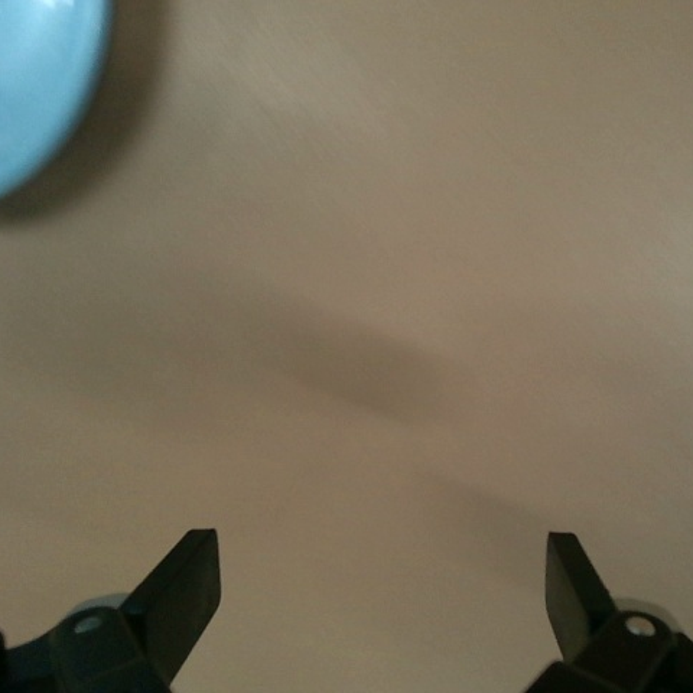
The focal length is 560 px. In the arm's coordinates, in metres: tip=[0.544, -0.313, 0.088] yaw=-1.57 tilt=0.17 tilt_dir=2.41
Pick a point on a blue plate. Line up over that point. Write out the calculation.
Blue plate: pixel (26, 57)
Where the gripper would land: (418, 443)
Gap right in the image ≈ -0.156 m
Gap up in the image ≈ 0.170 m
Image right, in the arm's axes = (cos(yaw), sin(yaw)) = (cos(-1.57), sin(-1.57)) = (0.001, -1.000)
Image up, in the arm's axes = (-sin(yaw), cos(yaw)) = (1.000, 0.001)
Move = gap right × image right + gap up × image up = -0.156 × (0.001, -1.000) + 0.170 × (1.000, 0.001) = (0.170, 0.156) m
Goal = tip + move = (0.544, -0.313) + (0.170, 0.156) = (0.714, -0.157) m
Distance to move = √(0.170² + 0.156²) = 0.231 m
Already lined up (within 0.02 m)? 0.231 ≥ 0.02, so no
